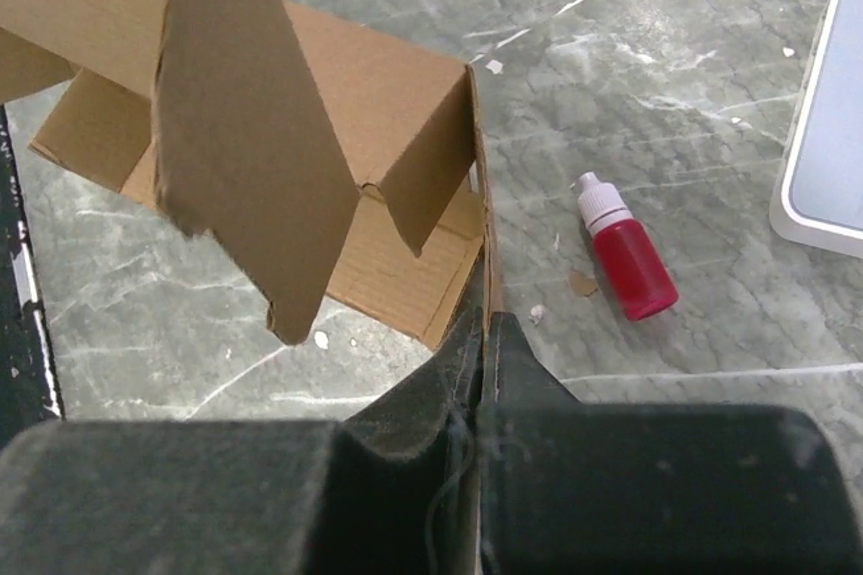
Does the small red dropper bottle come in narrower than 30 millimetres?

Yes.

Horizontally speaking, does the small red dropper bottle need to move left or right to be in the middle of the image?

Left.

